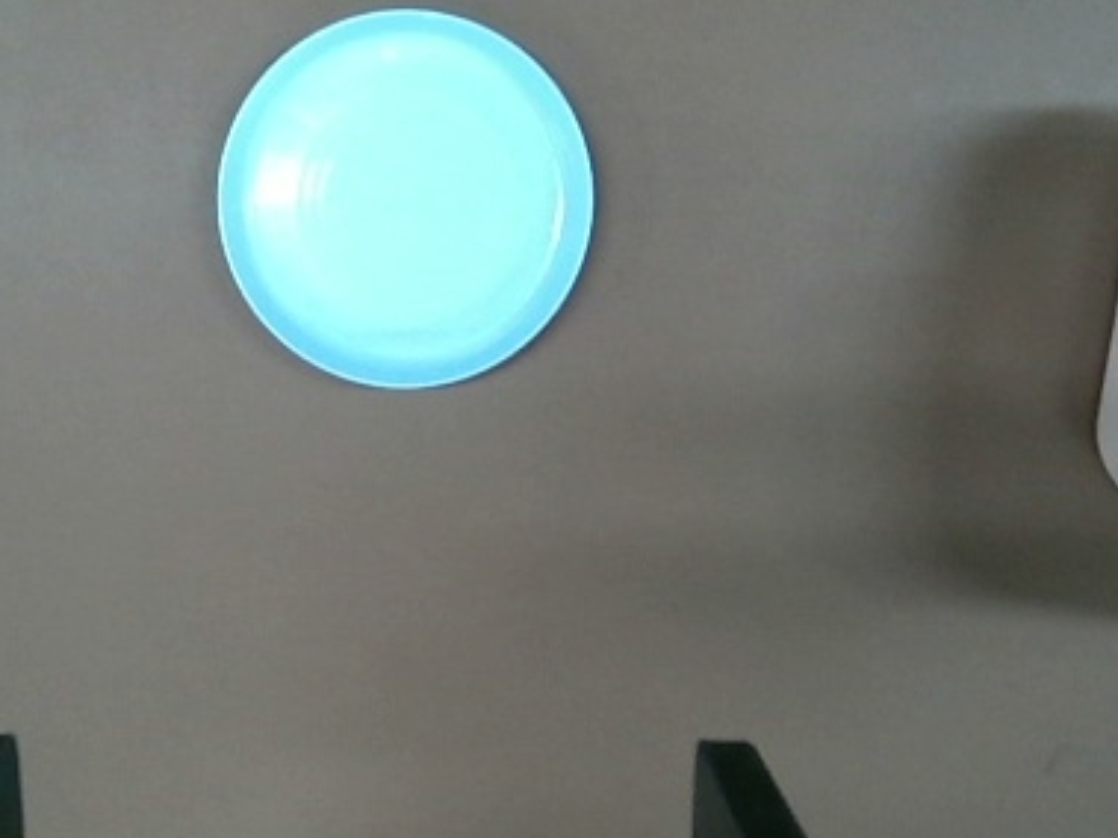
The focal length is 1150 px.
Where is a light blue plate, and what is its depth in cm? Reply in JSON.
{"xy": [408, 184], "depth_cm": 57.8}
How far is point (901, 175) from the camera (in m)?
0.579
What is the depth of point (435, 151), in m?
0.576
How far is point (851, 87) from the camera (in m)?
0.576
